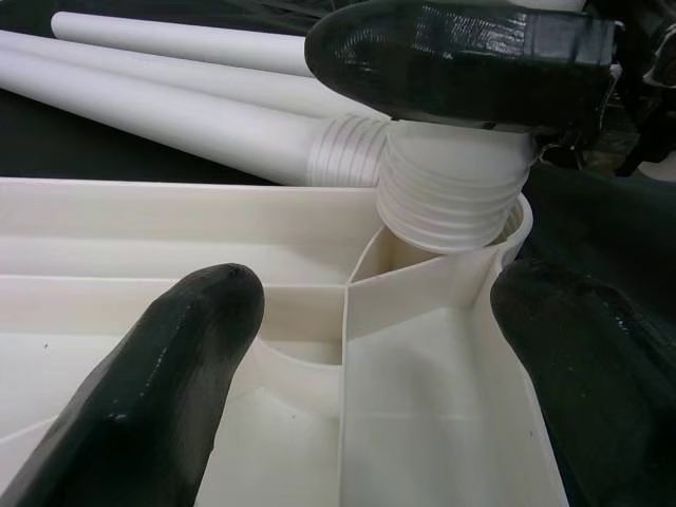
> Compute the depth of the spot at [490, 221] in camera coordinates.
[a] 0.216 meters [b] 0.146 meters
b
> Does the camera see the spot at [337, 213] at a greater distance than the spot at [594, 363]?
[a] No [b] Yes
b
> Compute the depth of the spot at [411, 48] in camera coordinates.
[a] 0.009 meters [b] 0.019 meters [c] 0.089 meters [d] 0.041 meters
c
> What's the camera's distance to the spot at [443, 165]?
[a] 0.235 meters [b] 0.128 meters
b
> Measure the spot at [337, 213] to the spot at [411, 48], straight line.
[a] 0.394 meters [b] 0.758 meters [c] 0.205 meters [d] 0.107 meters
d
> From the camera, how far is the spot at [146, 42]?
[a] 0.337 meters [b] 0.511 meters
a
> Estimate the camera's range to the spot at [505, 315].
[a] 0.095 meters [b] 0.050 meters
a
